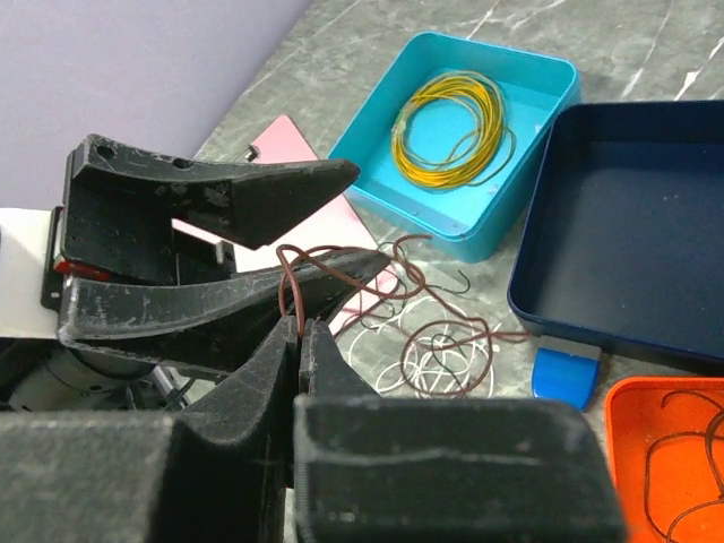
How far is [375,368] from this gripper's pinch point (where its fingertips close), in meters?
0.33

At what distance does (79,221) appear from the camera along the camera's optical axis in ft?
0.61

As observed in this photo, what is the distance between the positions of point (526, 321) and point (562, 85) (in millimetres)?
229

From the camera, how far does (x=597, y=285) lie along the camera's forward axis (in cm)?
40.5

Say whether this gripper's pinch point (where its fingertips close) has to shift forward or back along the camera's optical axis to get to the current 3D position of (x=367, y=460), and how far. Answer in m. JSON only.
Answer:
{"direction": "back", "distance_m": 0.117}

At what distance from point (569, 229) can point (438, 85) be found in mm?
213

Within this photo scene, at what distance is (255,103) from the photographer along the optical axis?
27.03 inches

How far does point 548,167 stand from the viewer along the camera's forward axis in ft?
1.35

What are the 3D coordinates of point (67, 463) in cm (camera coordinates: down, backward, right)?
(1.2, -3.0, -1.9)

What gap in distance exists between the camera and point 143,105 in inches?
25.07

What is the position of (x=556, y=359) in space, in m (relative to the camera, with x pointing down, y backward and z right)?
(0.066, -0.380, 0.145)

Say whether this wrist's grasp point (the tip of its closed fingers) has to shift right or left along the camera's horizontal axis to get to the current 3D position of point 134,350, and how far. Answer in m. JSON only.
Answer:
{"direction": "left", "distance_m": 0.065}

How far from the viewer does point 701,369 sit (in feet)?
1.10

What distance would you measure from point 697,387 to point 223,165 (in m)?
0.32

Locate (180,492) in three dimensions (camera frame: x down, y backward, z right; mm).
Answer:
(16, -35, -13)

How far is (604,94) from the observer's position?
1.518 feet

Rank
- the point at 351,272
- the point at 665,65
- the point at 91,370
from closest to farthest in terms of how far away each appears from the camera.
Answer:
the point at 351,272 → the point at 91,370 → the point at 665,65

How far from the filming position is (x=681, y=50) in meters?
0.45

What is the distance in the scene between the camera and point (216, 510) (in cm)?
4.5

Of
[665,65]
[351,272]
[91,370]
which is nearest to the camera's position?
[351,272]

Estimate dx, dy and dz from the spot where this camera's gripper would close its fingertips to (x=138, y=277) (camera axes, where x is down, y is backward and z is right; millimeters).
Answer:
(-15, -48, -75)

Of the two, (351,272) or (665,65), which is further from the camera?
(665,65)

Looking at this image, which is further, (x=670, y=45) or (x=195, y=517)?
(x=670, y=45)

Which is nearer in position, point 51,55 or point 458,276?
point 458,276

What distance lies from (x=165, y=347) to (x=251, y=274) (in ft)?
0.14

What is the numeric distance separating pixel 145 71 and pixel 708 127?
612 millimetres
